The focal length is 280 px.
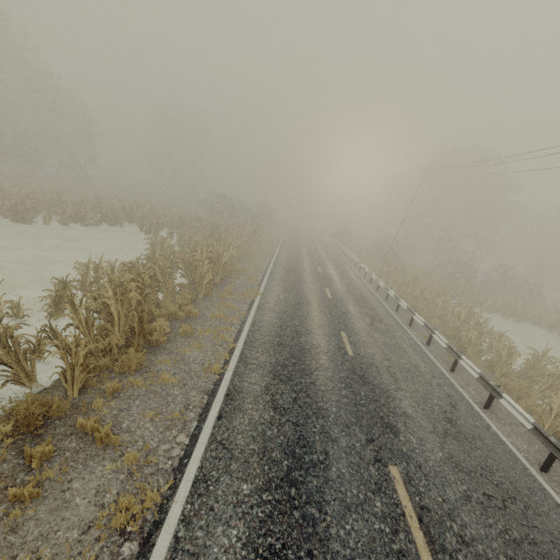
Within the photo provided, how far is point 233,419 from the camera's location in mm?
5723

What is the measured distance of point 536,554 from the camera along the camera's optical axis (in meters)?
4.46

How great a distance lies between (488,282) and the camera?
1134 inches

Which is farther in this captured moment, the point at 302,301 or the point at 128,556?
the point at 302,301

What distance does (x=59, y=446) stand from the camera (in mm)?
4598

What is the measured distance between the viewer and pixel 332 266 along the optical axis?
78.3 feet

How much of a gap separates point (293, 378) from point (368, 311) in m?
8.29

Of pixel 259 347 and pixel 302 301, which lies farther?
pixel 302 301

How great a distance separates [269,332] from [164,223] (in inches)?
705

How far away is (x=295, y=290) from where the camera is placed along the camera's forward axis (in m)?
15.0

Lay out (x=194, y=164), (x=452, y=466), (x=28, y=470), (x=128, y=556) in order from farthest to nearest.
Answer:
(x=194, y=164)
(x=452, y=466)
(x=28, y=470)
(x=128, y=556)

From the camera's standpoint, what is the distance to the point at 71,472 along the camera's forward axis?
4.26 meters

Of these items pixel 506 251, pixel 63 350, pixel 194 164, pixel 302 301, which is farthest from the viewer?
pixel 194 164

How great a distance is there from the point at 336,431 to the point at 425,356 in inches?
263

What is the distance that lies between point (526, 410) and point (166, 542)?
420 inches

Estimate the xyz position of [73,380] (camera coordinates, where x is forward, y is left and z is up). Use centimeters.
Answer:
(546, 402, -195)

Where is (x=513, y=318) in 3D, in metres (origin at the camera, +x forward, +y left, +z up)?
(22.06, -18.37, -3.07)

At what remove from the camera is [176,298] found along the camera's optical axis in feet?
34.7

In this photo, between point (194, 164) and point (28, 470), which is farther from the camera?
point (194, 164)
